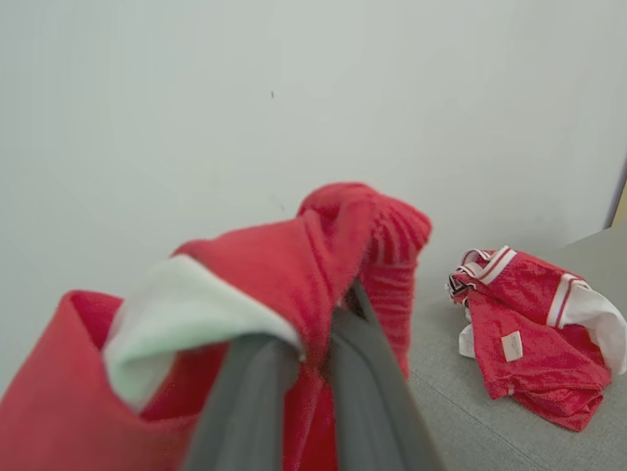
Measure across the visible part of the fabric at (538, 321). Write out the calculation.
Actual span ~ 14.5 cm
Opposite edges: (506, 394), (561, 269)
Span in the image = sqrt((561 - 506)**2 + (394 - 269)**2) = 137 px
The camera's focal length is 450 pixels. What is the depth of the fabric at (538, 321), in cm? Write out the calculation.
Distance from the camera = focal length * actual span / span in the image = 450 * 14.5 / 137 = 47.6 cm
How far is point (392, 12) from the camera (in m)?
0.71
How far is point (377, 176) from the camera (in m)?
0.80
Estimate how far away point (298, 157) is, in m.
0.69
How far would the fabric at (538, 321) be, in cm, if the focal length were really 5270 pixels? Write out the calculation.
Distance from the camera = focal length * actual span / span in the image = 5270 * 14.5 / 137 = 557.8 cm
